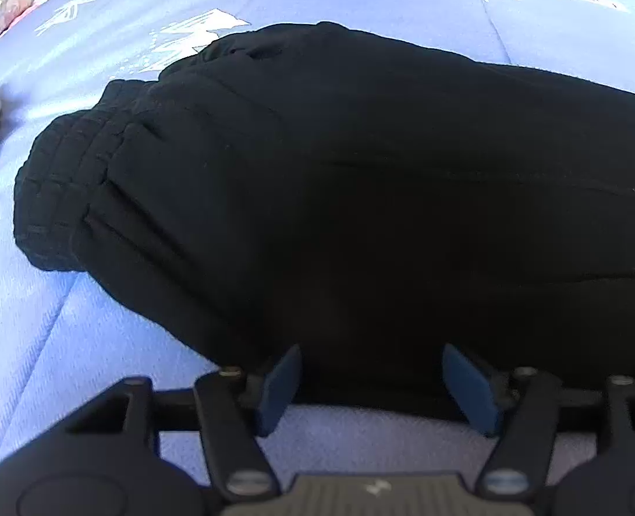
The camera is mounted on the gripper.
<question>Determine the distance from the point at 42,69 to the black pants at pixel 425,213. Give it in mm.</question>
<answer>423 mm</answer>
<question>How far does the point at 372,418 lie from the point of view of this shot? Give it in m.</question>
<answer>0.132 m</answer>
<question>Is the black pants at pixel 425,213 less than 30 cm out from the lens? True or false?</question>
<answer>True</answer>
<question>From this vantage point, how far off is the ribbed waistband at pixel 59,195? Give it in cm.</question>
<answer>16.6 cm</answer>
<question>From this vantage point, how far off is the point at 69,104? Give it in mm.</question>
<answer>293 mm</answer>
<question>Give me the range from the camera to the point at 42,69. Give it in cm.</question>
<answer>35.3 cm</answer>
